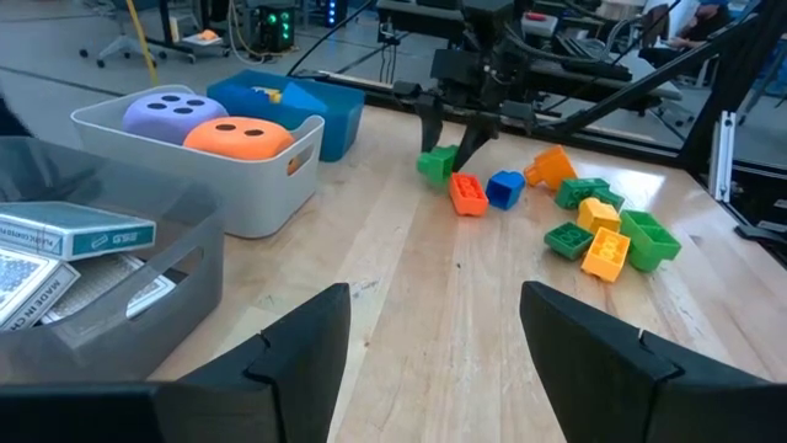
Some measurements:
Carrying the grey bin at pixel (100, 346) to the green brick at pixel (569, 240) means a horizontal move to the right in the frame.
In this photo, the way the grey bin at pixel (100, 346) must go, left or right, to reach the orange brick at pixel (605, 259) is right.
Considering only the image's vertical axis, the way the green brick at pixel (569, 240) lies from the grey bin at pixel (100, 346) is up.
the depth move for the grey bin at pixel (100, 346) to reach the green brick at pixel (569, 240), relative to the camera, is farther
The orange brick at pixel (605, 259) is the target; the vertical direction the grey bin at pixel (100, 346) needs to travel in the image is up.
Pushing the orange brick at pixel (605, 259) to the grey bin at pixel (100, 346) moves it, in depth from the camera, closer
